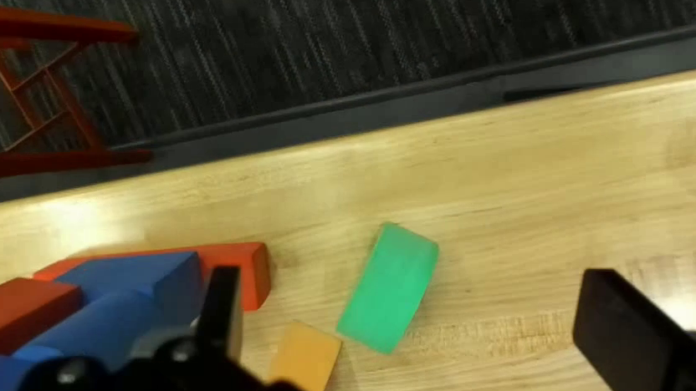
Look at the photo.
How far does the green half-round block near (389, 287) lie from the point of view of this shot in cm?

36.5

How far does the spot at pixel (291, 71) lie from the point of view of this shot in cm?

134.5

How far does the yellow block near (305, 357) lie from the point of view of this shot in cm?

40.6

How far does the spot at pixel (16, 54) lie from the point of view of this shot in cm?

132.3

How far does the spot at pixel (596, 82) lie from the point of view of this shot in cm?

130.5

